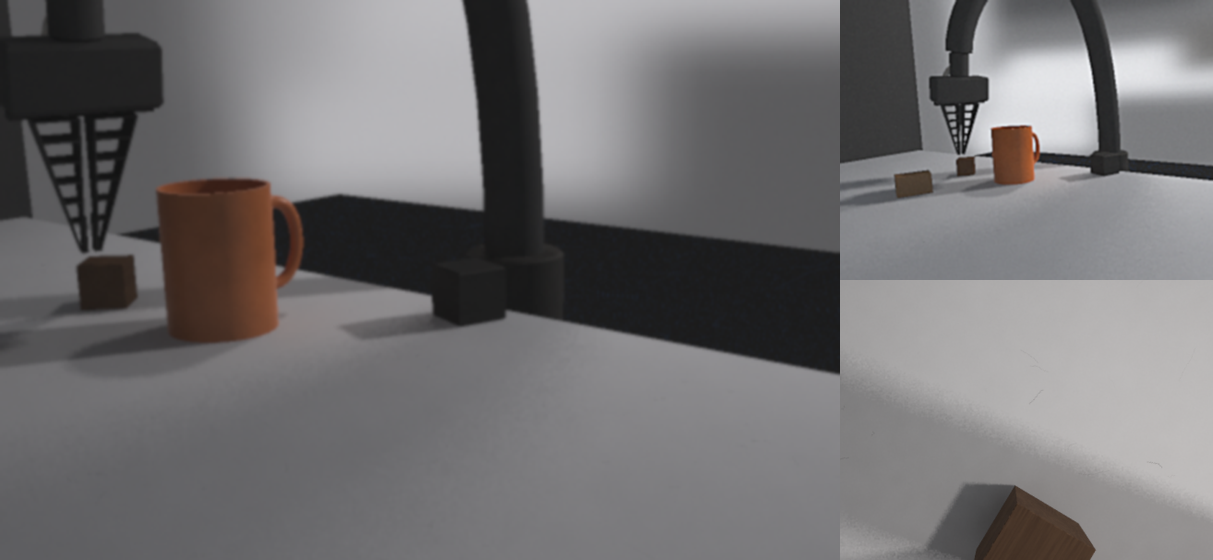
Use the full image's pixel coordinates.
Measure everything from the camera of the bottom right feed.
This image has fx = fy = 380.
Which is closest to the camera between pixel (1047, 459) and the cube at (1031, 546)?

the cube at (1031, 546)

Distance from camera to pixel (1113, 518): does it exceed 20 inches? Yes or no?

no

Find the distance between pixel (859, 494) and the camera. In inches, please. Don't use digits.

seven inches

